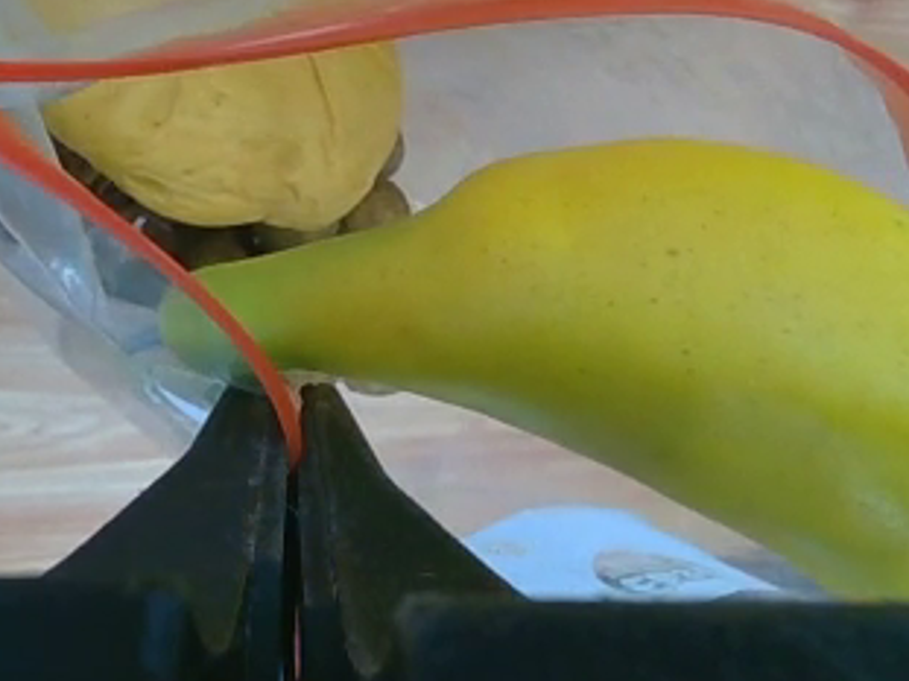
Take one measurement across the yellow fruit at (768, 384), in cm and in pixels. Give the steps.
True span: about 3.5 cm
Endpoints: (702, 510), (872, 190)
Span in the image = sqrt((872 - 702)^2 + (510 - 190)^2) = 362 px
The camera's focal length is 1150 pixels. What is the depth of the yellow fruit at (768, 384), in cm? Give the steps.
Depth = focal length * true span / span in the image = 1150 * 3.5 / 362 = 11.1 cm
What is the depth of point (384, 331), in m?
0.116
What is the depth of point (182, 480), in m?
0.105
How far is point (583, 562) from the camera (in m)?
0.475
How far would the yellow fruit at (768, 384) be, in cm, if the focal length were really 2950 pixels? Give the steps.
Depth = focal length * true span / span in the image = 2950 * 3.5 / 362 = 28.5 cm
